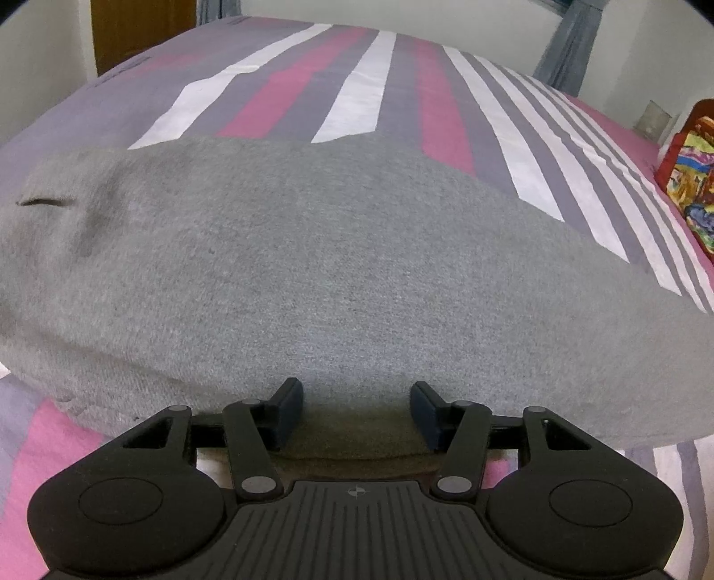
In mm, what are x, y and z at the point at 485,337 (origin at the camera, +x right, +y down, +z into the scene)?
(76, 17, 182)

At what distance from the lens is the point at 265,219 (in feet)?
0.66

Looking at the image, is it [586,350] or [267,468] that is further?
[586,350]

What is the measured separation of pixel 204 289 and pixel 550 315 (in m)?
0.22

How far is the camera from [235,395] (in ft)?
0.46

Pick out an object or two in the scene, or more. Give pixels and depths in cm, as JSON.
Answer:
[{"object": "striped bedsheet", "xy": [366, 89], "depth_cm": 37.9}]

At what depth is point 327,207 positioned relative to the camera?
0.712 ft

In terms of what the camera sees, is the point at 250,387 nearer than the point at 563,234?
Yes

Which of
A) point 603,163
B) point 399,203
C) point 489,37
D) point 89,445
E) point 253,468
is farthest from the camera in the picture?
point 489,37

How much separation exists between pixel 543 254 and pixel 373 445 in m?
0.20

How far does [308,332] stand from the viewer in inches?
6.53

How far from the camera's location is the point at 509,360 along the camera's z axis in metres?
0.18

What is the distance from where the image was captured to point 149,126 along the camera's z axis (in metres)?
0.27

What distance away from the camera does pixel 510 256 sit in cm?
22.0

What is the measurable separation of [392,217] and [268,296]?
10.3 cm

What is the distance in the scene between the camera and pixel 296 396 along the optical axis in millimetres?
128

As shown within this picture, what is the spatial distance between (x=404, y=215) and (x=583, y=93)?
6.818 ft

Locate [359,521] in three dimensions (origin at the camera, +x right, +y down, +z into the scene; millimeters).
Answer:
(1, 39, 51)
